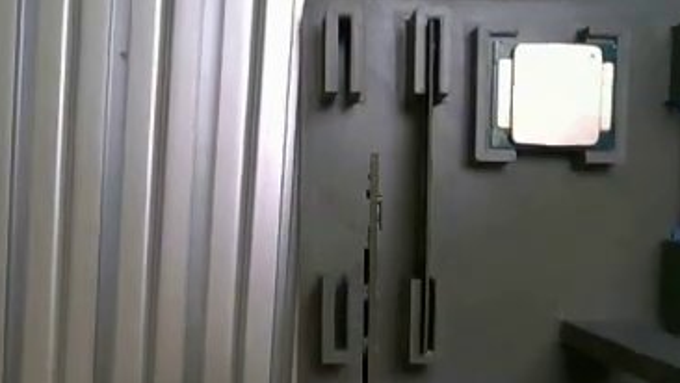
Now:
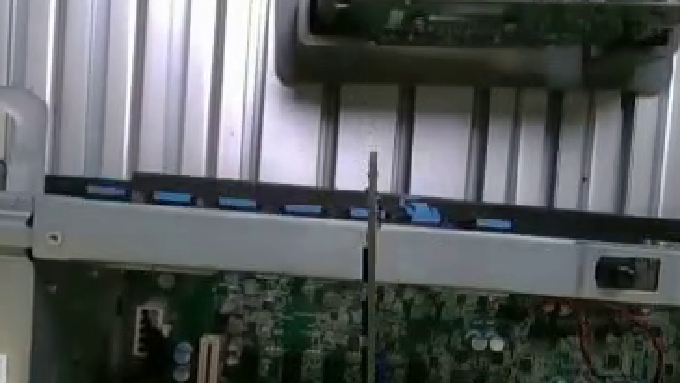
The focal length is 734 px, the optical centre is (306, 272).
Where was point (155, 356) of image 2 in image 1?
out of view
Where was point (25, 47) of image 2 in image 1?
out of view
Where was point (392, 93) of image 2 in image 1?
out of view
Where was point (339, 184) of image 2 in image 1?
out of view
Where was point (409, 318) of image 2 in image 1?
out of view
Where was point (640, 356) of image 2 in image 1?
out of view
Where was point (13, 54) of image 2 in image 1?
out of view
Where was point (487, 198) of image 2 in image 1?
out of view
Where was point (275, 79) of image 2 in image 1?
out of view
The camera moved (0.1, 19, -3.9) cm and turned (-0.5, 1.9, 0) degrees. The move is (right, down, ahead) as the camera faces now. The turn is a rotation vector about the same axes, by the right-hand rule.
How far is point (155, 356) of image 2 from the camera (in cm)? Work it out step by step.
Same point in image 1: out of view, so can't triangulate
Estimated depth ≈ 30.4 cm
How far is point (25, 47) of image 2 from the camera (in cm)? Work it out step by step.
Same point in image 1: out of view, so can't triangulate
Estimated depth ≈ 36.3 cm
